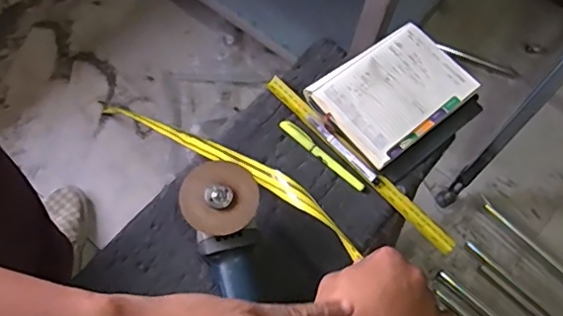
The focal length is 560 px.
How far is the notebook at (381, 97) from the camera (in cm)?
78.8
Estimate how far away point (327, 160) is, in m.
0.749
